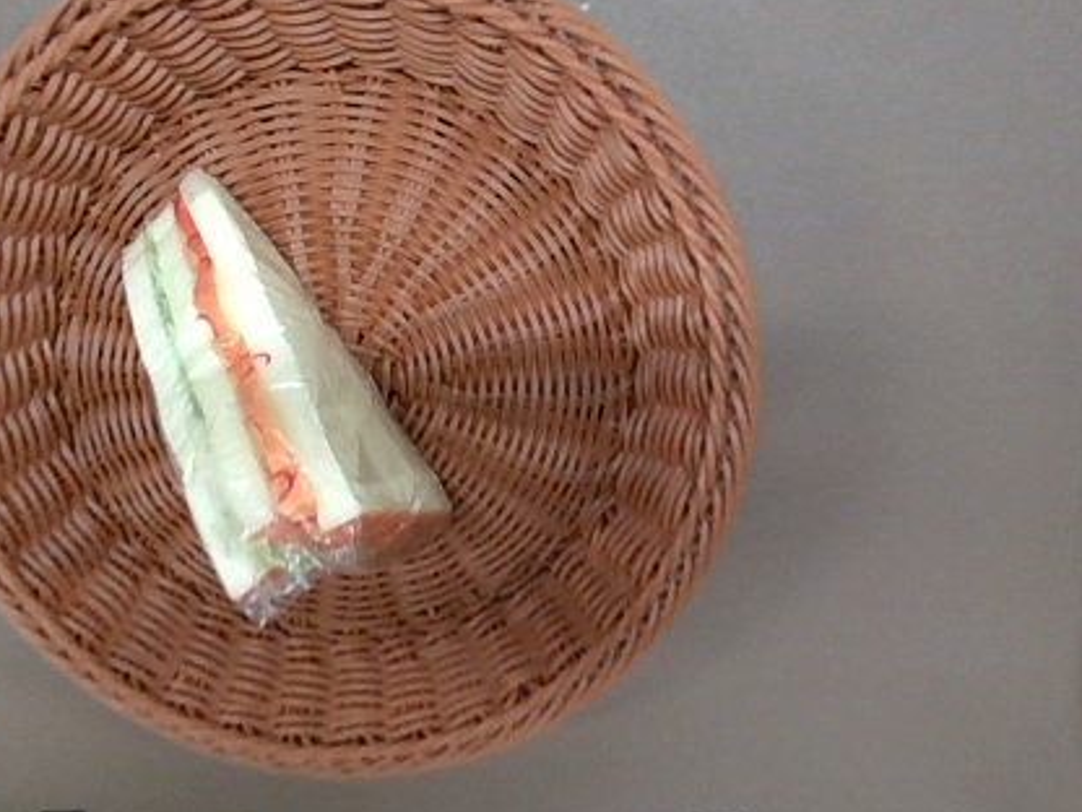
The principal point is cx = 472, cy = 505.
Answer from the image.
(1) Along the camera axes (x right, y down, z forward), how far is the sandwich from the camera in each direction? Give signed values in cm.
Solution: (-6.0, -3.1, 29.5)
